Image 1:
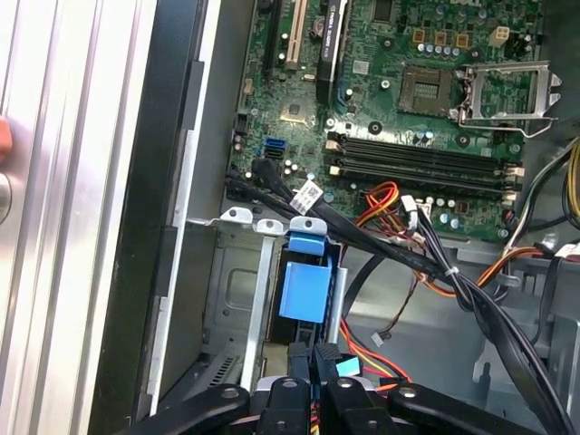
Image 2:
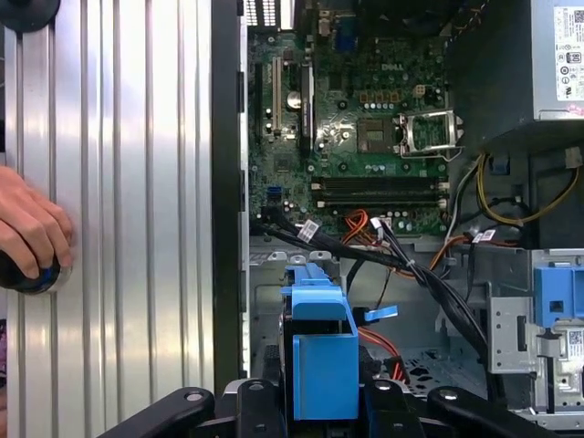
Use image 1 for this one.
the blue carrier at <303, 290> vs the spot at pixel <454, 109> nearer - the blue carrier at <303, 290>
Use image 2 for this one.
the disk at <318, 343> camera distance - 0.111m
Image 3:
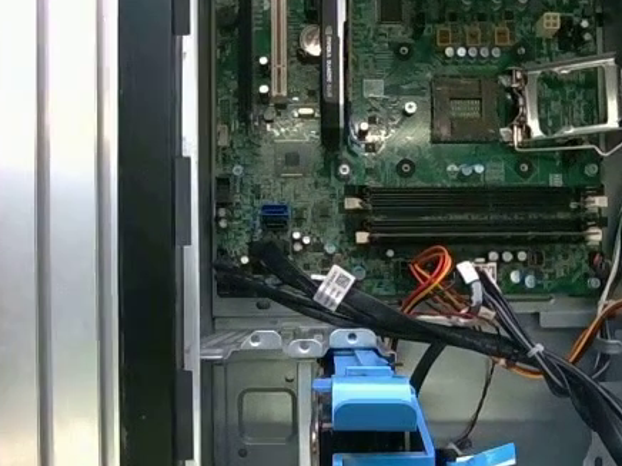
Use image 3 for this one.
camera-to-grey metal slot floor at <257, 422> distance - 0.358m
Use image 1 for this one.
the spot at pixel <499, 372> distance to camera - 0.255m
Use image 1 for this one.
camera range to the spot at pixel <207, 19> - 0.164m
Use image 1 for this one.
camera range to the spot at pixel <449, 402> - 0.103m
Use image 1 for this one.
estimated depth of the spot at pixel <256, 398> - 0.110m
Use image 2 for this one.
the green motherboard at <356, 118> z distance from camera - 0.432m
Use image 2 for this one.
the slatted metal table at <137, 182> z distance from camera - 0.444m
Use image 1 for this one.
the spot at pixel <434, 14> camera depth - 0.309m
